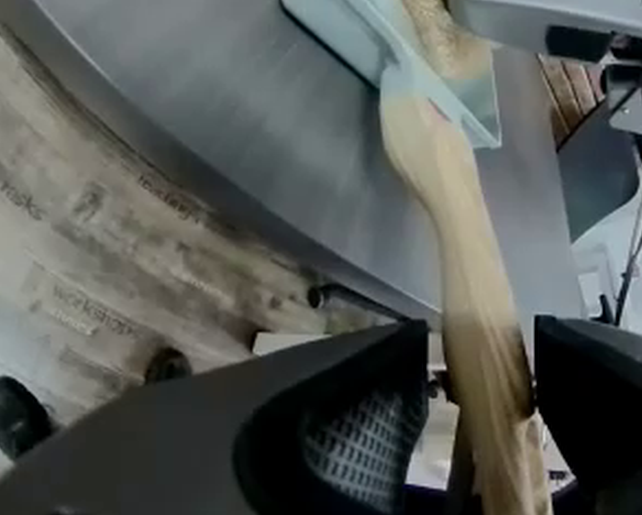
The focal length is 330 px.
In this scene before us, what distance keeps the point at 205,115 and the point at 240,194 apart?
0.087 ft

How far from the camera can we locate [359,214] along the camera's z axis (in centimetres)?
14.6

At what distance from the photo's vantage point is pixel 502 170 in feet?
0.911

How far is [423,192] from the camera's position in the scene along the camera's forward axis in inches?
4.51

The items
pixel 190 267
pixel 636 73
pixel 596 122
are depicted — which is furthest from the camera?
pixel 190 267

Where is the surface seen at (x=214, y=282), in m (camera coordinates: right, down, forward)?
(-0.273, 0.068, 0.939)

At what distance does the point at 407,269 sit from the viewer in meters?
0.161

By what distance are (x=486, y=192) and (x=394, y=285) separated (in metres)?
0.145

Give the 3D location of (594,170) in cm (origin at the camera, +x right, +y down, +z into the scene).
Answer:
(75.2, -21.5, 69.5)

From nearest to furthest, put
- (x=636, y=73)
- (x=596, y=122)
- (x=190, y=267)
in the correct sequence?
(x=636, y=73)
(x=596, y=122)
(x=190, y=267)

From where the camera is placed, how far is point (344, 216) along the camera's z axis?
0.140 meters

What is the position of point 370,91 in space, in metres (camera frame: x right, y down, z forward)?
(0.021, -0.084, 0.159)

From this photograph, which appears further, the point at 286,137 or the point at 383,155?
the point at 383,155

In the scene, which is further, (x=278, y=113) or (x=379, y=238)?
(x=379, y=238)

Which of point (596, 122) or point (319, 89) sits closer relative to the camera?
point (319, 89)

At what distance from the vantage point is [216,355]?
0.918 meters

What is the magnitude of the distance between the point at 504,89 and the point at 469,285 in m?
0.361

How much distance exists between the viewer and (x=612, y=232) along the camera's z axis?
2.984ft

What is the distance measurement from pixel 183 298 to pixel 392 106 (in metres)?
0.854

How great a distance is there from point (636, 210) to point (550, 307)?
3.268 ft

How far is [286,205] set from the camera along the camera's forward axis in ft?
0.401

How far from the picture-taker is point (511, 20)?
3.72 inches

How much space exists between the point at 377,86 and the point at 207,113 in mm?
90
